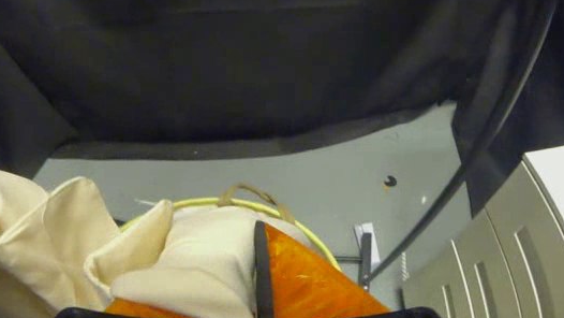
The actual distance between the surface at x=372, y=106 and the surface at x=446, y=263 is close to 82.5 cm.
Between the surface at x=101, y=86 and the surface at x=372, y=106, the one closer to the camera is the surface at x=101, y=86.
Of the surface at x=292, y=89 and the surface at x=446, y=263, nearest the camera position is the surface at x=446, y=263.
